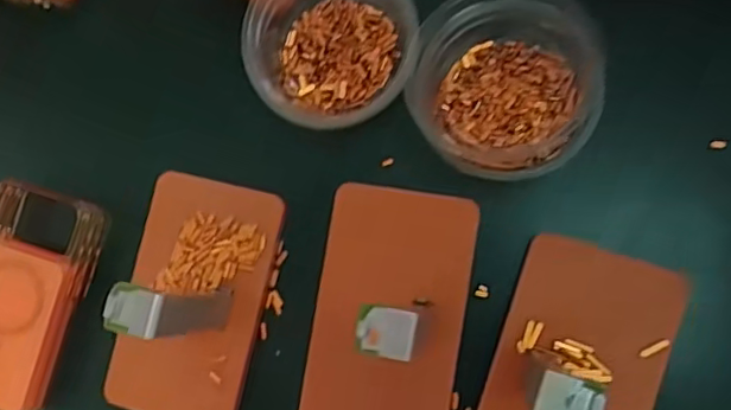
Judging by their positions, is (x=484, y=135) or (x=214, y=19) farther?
(x=214, y=19)

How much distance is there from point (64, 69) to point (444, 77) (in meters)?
0.298

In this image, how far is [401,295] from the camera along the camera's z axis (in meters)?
0.468

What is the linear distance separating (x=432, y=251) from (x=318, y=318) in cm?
9.0

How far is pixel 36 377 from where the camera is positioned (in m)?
0.484

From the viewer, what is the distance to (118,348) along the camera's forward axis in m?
0.491

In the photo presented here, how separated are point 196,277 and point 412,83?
20.0 cm

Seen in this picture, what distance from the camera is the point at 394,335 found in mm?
356

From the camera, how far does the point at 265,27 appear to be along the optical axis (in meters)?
0.469

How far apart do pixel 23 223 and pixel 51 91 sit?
0.343 ft

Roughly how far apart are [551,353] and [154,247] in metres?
0.280

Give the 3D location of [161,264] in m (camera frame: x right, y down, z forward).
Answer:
(-0.145, 0.043, 0.490)

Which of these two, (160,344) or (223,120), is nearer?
(160,344)

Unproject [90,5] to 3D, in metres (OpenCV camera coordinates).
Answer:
(-0.213, -0.155, 0.535)

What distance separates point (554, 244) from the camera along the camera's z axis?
451mm

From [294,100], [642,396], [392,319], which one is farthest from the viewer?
[294,100]

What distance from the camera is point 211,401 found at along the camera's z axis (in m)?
0.473

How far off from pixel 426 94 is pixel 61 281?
286 millimetres

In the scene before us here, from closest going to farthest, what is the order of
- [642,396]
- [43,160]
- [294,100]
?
[642,396]
[294,100]
[43,160]

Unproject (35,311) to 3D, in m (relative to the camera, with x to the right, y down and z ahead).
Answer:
(-0.235, 0.075, 0.485)

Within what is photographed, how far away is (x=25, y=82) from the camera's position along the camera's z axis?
20.69 inches

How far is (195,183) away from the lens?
496 mm

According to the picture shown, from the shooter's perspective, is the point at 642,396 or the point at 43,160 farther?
the point at 43,160
